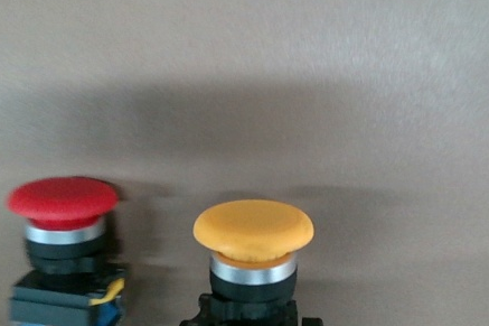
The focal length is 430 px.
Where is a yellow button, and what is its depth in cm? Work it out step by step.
Pixel: (247, 230)
Edge pixels: (194, 231), (312, 231)
Span in pixels = 312 - 194 = 118 px
True span ≈ 3.9 cm
Depth = focal length · true span / span in pixels = 430 · 3.9 / 118 = 14.2 cm
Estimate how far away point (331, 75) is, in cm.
17.5
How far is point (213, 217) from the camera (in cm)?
14.6
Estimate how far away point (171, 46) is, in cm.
17.5
